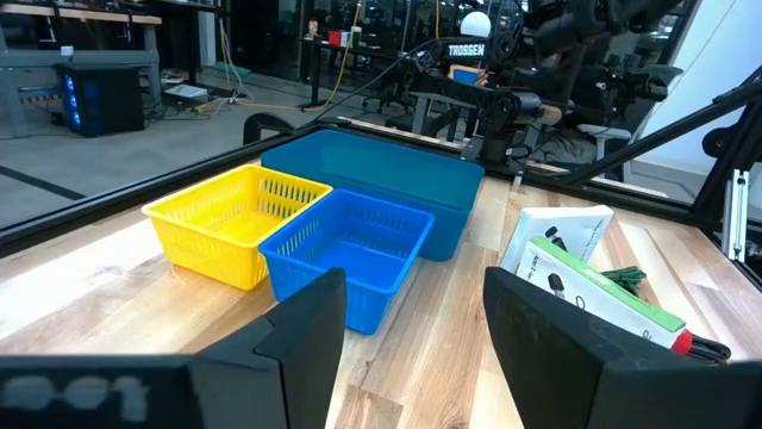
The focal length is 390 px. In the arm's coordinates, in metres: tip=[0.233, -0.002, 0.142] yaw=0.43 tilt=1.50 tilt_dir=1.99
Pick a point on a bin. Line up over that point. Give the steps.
Bin: pixel (345, 238)
Spot straight below the gripper: below the picture
Offset right in the picture: about -0.029 m
Offset up in the picture: about 0.291 m
Picture right, in the arm's axes = (cos(yaw), sin(yaw)) = (cos(0.43), sin(0.43)) = (0.909, 0.417)
Picture up, in the arm's axes = (-sin(yaw), cos(yaw)) = (-0.417, 0.909)
Move = offset right * picture right + offset up * picture up = -0.029 * (0.909, 0.417) + 0.291 * (-0.417, 0.909) = (-0.148, 0.252) m
New position = tip + move = (0.233, -0.002) + (-0.148, 0.252) = (0.085, 0.250) m
Length of the move = sqrt((-0.148)^2 + 0.252^2) = 0.292 m
Lined up before moving (within 0.02 m)? 0.292 >= 0.02, so no
